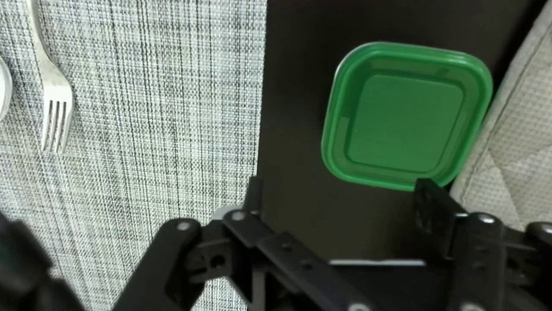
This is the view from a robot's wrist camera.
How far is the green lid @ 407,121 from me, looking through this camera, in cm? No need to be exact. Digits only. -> 20
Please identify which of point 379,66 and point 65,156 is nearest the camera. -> point 379,66
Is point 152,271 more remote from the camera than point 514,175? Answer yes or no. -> no
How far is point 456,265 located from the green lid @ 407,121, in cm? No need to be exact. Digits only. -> 13
